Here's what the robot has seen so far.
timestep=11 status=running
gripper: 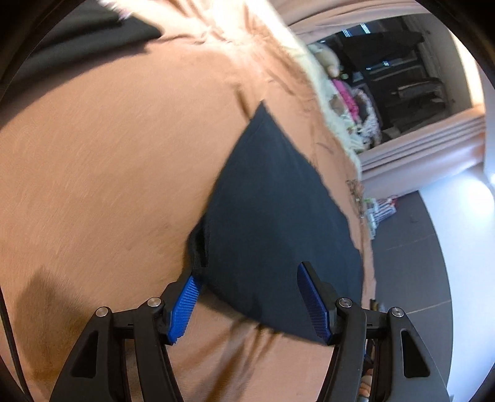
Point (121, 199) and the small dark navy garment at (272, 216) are 16 centimeters apart.
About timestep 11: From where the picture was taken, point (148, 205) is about 11 centimeters away.
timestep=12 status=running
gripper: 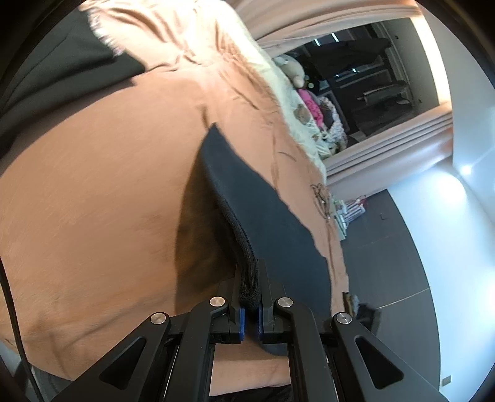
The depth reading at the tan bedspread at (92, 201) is 12 centimeters.
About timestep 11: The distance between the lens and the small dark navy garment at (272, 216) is 22 centimeters.
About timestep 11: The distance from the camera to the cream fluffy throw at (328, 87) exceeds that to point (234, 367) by 110 centimeters.
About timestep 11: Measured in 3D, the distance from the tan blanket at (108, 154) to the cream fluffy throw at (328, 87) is 169 centimeters.
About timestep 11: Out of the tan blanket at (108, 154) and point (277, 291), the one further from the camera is point (277, 291).
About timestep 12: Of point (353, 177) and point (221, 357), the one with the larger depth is point (353, 177).
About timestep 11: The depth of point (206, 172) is 17 centimeters.
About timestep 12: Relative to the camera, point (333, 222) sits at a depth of 116 centimeters.
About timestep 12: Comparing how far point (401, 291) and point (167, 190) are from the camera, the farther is point (401, 291).
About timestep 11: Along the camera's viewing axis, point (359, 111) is 140 centimeters out.
